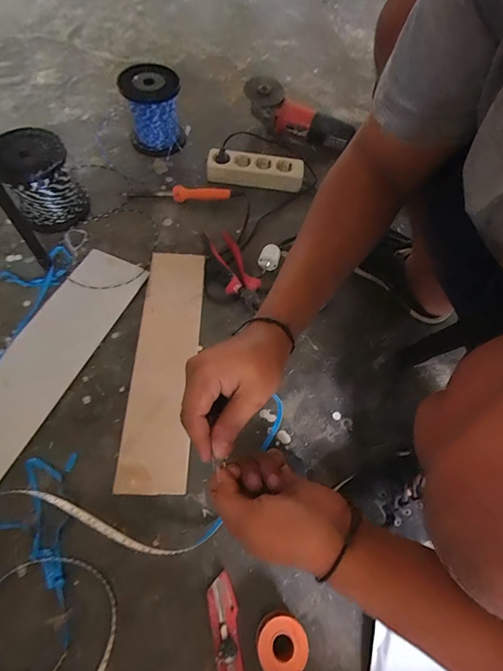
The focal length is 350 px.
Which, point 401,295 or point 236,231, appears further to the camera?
point 236,231

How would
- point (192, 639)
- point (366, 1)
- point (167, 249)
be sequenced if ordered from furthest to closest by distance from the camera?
1. point (366, 1)
2. point (167, 249)
3. point (192, 639)

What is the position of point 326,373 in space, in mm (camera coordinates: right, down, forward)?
(123, 62, 578)

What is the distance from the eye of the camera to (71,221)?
2.189 ft

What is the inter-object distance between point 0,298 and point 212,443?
1.737ft

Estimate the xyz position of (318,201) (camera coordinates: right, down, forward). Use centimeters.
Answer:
(6.9, -13.6, 35.7)

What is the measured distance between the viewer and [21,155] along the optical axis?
56.7cm

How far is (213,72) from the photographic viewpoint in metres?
0.922

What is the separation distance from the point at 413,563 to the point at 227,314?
1.463 feet

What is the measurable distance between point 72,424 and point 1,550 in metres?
0.166

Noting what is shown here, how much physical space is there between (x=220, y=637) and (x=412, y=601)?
0.294 metres

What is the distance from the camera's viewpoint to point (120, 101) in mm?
832

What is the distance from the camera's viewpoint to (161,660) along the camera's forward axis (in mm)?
401

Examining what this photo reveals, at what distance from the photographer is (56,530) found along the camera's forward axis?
448 mm

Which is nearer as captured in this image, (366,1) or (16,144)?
(16,144)

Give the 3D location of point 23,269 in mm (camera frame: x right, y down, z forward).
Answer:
(-405, -117, 622)

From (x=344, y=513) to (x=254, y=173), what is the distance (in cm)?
68.1

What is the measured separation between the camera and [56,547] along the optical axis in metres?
0.441

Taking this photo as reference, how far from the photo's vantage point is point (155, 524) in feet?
1.493

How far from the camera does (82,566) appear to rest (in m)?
0.434

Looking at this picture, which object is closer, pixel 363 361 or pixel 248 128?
pixel 363 361

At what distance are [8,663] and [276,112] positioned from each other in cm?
100.7

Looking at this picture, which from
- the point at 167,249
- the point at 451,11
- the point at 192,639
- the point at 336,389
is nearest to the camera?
the point at 451,11
